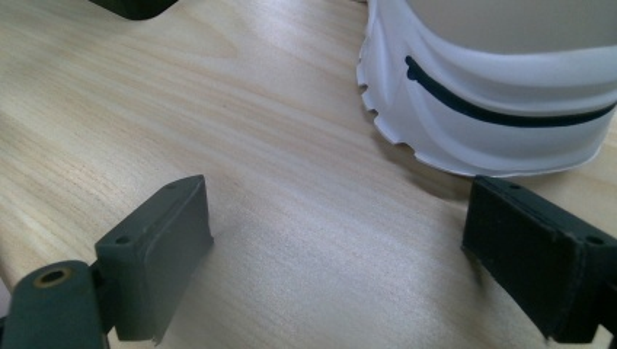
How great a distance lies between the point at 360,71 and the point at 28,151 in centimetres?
13.3

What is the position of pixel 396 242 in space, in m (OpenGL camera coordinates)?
(0.029, -0.022, -0.102)

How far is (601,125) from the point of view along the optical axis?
3.56 inches

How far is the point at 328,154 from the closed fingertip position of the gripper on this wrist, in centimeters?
1.5

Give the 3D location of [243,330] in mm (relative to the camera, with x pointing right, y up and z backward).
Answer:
(-19, -45, -91)

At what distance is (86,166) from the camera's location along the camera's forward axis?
117 millimetres

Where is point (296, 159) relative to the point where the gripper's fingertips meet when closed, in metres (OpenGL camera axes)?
(-0.013, 0.012, -0.005)

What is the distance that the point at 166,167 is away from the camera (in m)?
0.116

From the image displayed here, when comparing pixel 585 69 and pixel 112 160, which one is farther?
pixel 112 160

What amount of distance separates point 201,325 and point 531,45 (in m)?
0.115

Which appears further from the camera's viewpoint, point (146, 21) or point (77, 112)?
point (146, 21)

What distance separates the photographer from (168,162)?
117mm

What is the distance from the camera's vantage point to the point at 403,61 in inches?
3.94

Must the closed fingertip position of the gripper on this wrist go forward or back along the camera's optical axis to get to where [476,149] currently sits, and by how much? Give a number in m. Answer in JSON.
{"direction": "back", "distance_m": 0.018}

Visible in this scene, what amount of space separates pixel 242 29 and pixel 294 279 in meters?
0.118

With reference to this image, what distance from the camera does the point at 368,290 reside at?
9.5cm

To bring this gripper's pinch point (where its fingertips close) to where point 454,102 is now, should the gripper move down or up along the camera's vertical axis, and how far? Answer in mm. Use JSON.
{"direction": "up", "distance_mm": 27}

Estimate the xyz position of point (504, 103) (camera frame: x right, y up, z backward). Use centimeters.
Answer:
(5.2, 1.9, -8.3)

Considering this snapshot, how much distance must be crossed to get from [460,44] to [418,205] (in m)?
0.051

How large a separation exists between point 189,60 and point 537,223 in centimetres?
14.0

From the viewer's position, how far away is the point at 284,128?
0.404 ft

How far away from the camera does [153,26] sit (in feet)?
0.499

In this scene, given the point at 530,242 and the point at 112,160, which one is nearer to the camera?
the point at 530,242

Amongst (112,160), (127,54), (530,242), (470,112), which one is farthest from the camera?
(127,54)

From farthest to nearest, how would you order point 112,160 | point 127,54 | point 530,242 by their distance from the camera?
1. point 127,54
2. point 112,160
3. point 530,242

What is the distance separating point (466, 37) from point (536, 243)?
0.054 m

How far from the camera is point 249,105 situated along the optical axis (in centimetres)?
12.9
